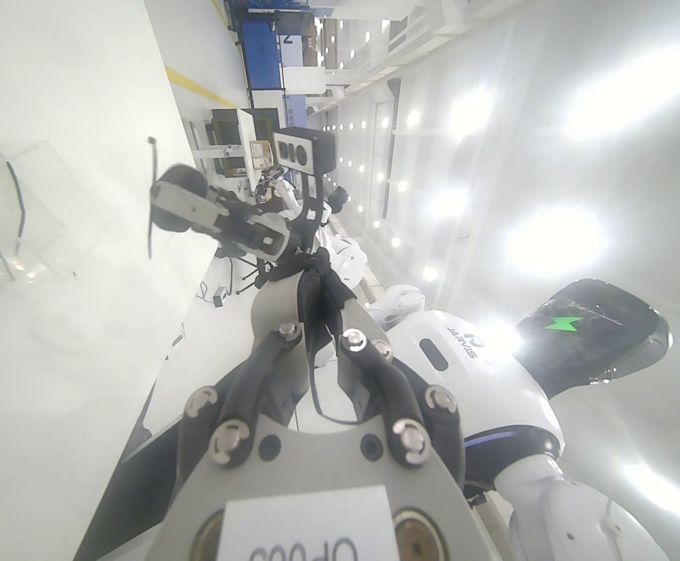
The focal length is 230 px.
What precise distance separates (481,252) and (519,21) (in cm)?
308.6

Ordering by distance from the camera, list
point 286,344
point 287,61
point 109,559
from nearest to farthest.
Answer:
point 286,344, point 109,559, point 287,61

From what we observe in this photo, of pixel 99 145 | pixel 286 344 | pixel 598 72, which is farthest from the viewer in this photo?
pixel 598 72

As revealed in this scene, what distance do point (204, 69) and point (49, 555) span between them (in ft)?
14.520

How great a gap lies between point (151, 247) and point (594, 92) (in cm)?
436.8

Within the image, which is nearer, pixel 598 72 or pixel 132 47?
pixel 132 47

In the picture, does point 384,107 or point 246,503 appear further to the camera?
point 384,107

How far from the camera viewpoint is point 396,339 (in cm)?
49.3

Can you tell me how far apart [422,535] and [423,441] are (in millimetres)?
17

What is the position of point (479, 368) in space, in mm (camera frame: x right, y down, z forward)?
(249, 147, 387)

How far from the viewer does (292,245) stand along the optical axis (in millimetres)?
277

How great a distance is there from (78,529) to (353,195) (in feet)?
23.857

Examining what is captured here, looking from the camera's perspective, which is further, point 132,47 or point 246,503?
point 132,47

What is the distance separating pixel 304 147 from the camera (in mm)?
221

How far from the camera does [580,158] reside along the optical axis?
9.065ft

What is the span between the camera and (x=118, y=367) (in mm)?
318

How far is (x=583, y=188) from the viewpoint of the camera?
2.774m

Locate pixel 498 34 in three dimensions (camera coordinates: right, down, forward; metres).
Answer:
(2.431, -3.455, 3.359)

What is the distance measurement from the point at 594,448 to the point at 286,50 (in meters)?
8.124

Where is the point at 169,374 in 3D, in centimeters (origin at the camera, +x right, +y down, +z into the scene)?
(-112.0, 68.1, 168.8)

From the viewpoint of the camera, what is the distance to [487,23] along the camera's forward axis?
11.365 ft

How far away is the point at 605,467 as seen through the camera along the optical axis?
8.025 ft

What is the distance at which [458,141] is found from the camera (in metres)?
4.134
